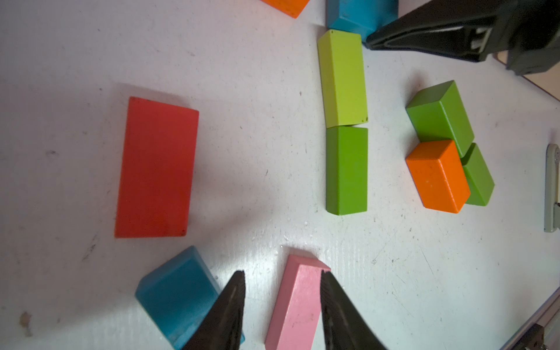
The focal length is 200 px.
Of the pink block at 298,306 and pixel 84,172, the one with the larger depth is the pink block at 298,306.
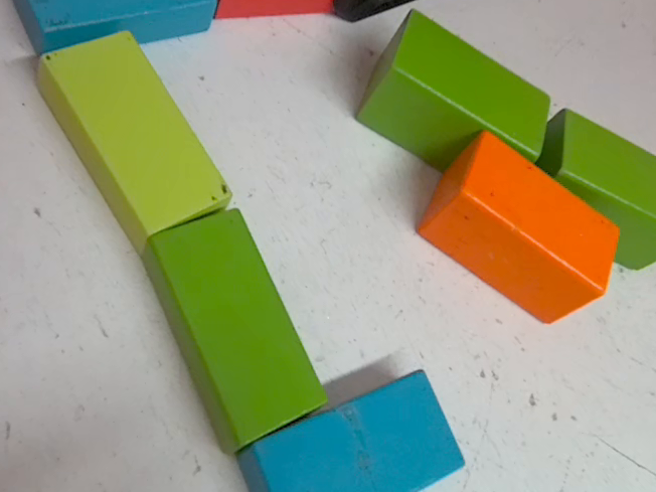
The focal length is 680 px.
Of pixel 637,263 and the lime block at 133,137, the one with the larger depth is pixel 637,263.
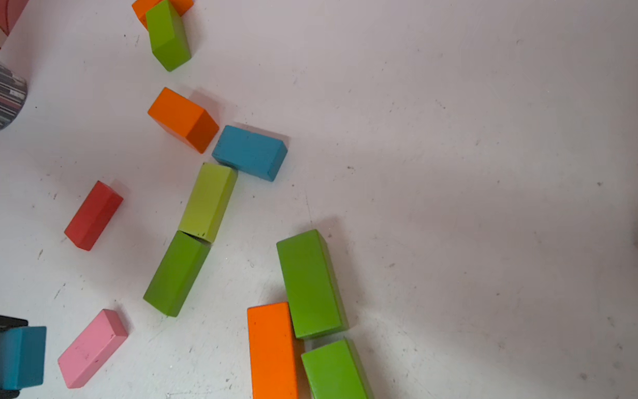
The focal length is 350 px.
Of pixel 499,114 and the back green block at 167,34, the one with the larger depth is the back green block at 167,34.
